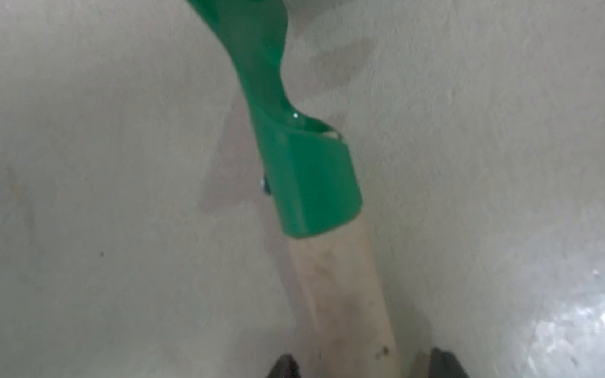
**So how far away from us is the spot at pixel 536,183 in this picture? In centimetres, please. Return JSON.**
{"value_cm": 8.2}

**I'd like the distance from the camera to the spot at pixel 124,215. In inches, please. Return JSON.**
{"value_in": 4.9}

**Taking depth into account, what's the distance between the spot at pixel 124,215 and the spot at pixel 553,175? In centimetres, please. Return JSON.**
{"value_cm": 12.4}

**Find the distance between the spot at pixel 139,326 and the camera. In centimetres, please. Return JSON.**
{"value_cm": 12.6}

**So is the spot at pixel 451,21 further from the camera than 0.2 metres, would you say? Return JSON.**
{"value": false}

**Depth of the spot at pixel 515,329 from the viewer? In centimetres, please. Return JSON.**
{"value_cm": 8.7}

